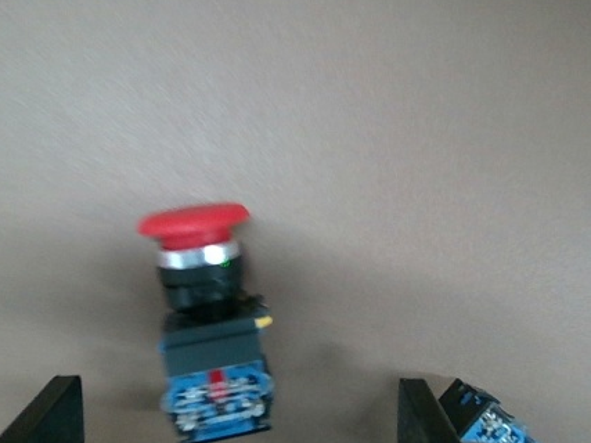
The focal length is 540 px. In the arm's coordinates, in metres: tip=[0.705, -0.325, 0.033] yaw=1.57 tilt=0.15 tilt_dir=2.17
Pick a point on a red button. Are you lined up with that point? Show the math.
Red button: at (183, 229)
Where the gripper would land: (239, 371)
Gap right in the image: about -0.017 m
Gap up in the image: about 0.049 m
Image right, in the arm's axes = (cos(yaw), sin(yaw)) = (cos(1.57), sin(1.57)) = (0.001, 1.000)
Image up, in the arm's axes = (-sin(yaw), cos(yaw)) = (-1.000, 0.001)
Move = gap right * image right + gap up * image up = -0.017 * (0.001, 1.000) + 0.049 * (-1.000, 0.001) = (-0.049, -0.017) m
New position = tip + move = (0.705, -0.325) + (-0.049, -0.017) = (0.656, -0.342) m
Length of the move = sqrt((-0.049)^2 + (-0.017)^2) = 0.052 m
Lined up (within 0.02 m)? 0.052 >= 0.02, so no
